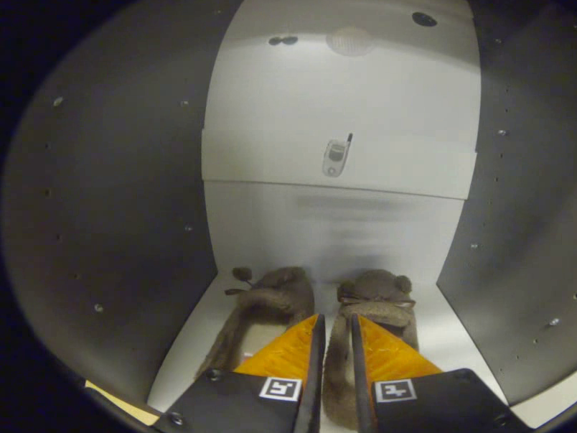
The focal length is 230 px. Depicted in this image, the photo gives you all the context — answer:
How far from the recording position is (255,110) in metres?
0.25

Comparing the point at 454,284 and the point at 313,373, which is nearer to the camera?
the point at 313,373

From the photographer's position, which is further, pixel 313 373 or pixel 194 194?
pixel 194 194

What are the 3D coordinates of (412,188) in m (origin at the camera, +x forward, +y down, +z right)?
(0.254, -0.041, 0.147)

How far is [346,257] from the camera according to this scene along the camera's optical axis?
306 millimetres

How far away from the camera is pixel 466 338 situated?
18.1cm

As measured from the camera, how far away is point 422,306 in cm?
25.1

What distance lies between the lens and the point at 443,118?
8.43 inches

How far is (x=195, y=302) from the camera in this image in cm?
27.2

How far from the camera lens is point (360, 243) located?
0.29 metres

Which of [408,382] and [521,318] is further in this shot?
[521,318]

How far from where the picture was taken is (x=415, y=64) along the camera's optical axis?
19.6 centimetres

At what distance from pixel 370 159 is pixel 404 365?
23.9cm

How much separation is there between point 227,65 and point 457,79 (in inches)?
11.47

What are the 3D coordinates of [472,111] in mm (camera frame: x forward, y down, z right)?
(200, -160, 217)

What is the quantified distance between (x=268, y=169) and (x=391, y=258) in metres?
0.21

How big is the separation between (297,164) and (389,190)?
0.379ft

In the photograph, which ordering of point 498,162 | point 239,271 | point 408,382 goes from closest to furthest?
point 408,382
point 498,162
point 239,271

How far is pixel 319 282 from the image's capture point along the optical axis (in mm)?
330

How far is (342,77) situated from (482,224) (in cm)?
25.8

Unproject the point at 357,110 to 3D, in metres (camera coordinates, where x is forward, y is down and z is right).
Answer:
(0.234, -0.140, 0.070)

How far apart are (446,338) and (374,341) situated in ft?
0.58

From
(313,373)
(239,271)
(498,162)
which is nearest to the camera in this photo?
(313,373)
